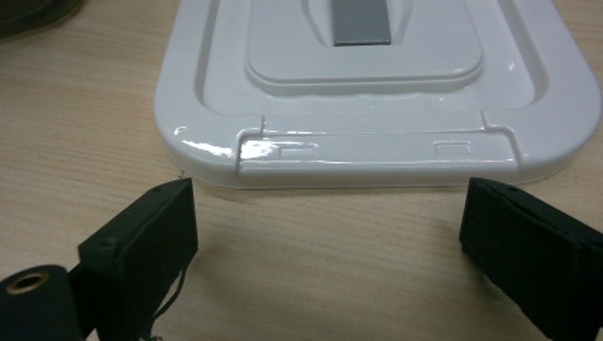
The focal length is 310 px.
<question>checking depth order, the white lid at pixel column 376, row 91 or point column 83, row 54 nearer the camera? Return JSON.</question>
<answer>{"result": "white lid at pixel column 376, row 91"}</answer>
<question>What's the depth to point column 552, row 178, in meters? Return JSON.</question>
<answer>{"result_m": 0.108}</answer>
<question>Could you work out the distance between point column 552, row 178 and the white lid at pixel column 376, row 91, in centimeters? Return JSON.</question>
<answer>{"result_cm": 7.0}</answer>
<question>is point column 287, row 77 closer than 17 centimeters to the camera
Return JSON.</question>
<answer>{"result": true}</answer>
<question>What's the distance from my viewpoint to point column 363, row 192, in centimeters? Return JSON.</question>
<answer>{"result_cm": 11.1}</answer>
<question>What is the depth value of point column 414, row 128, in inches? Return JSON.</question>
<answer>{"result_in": 4.3}</answer>
